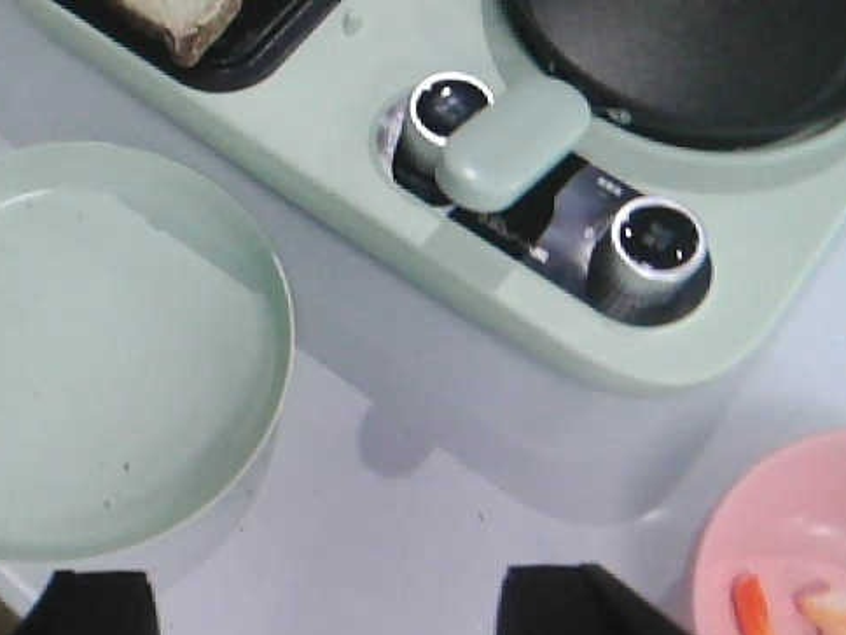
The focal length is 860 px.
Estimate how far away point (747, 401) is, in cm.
35.7
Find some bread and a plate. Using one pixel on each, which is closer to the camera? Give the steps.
Bread: pixel (198, 30), depth ~ 32.6 cm
Plate: pixel (62, 345), depth ~ 36.3 cm
Compare the depths: 32.6 < 36.3
Answer: bread
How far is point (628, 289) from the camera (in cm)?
29.8
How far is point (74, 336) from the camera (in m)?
0.364
